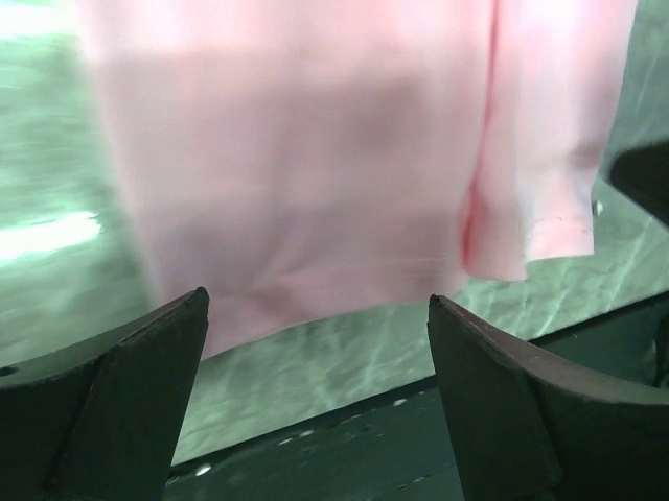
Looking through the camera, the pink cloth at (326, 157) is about 6.3 inches away.
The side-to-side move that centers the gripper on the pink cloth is 0.1 inches to the right.
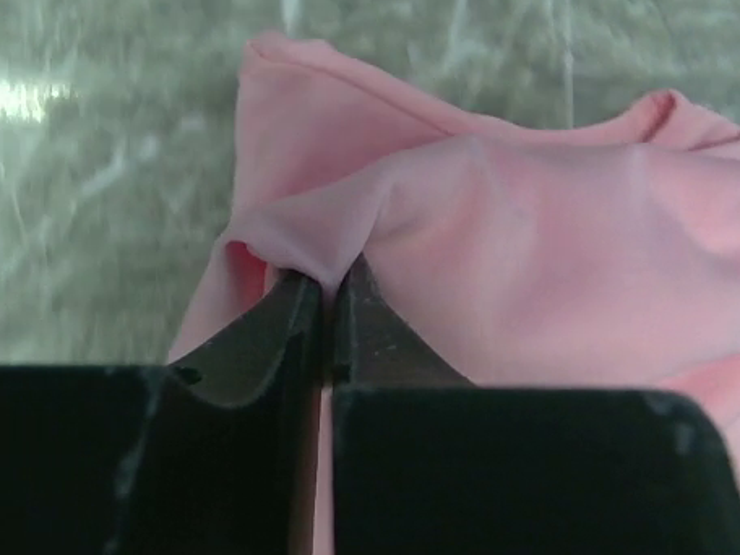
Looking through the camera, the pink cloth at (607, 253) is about 6.6 inches away.
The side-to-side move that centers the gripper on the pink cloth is 2.8 inches to the right.
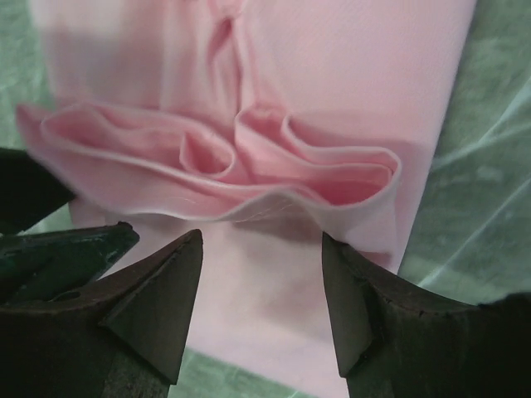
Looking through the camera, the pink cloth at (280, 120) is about 5.5 inches away.
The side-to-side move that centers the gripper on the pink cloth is 0.3 inches to the right.
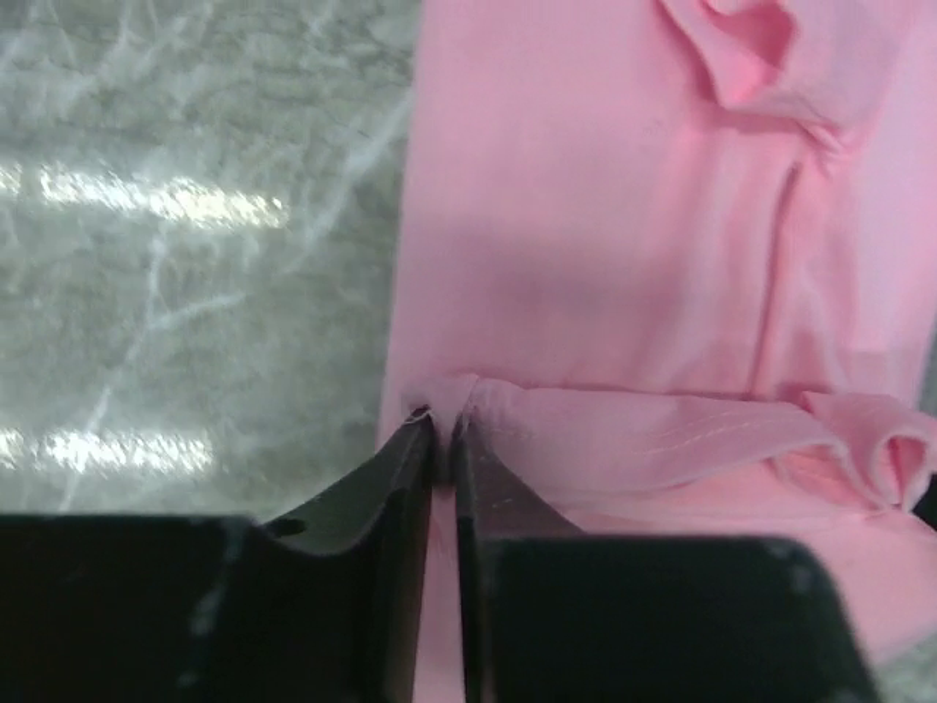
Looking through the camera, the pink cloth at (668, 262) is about 7.6 inches away.
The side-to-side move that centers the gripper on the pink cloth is 2.9 inches to the right.
